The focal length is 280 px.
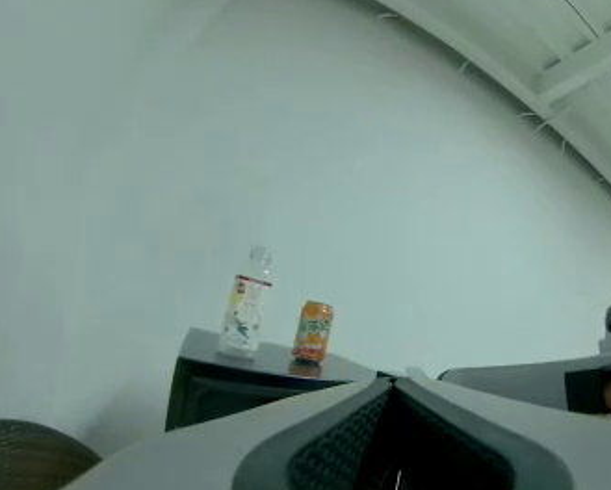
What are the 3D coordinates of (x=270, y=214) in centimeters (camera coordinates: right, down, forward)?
(-12.4, -10.6, 101.1)

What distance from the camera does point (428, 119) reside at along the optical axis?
127.0 centimetres

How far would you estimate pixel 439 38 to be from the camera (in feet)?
4.172

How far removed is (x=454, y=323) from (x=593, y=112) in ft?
6.640

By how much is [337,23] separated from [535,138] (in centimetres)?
156.2

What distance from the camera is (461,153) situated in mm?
1282

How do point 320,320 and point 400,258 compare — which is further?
point 400,258

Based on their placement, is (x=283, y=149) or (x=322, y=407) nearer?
(x=322, y=407)

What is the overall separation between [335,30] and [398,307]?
1.372m

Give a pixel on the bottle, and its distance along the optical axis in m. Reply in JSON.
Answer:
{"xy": [247, 303], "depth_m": 0.456}

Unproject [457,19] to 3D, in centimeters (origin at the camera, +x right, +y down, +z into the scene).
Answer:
(81.1, -137.0, 123.9)

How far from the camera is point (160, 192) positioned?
3.069 feet

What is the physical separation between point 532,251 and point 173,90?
193.9cm

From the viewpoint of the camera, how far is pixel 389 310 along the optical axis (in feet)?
3.428

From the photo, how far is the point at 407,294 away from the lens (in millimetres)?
1073

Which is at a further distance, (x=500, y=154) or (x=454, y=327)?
(x=500, y=154)

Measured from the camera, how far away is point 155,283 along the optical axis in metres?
0.887

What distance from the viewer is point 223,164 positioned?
3.285 feet
